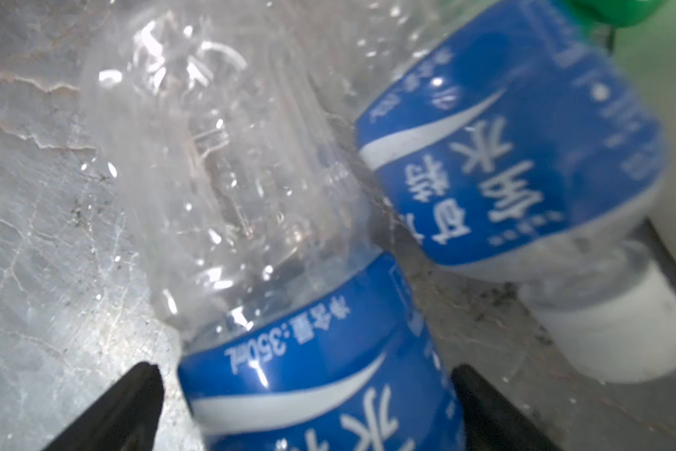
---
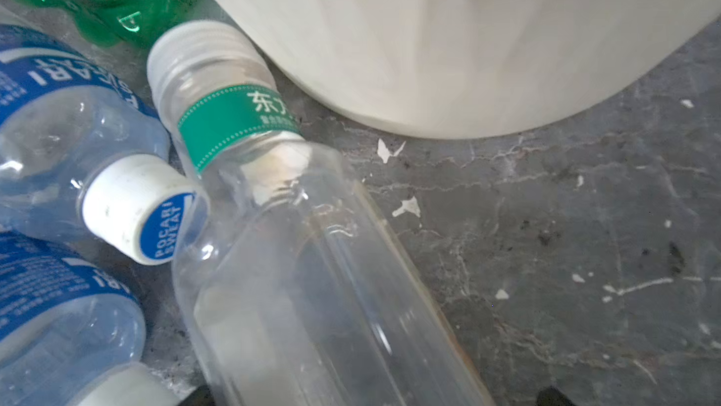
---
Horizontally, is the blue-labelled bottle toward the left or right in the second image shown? left
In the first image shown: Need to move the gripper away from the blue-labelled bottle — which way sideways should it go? left
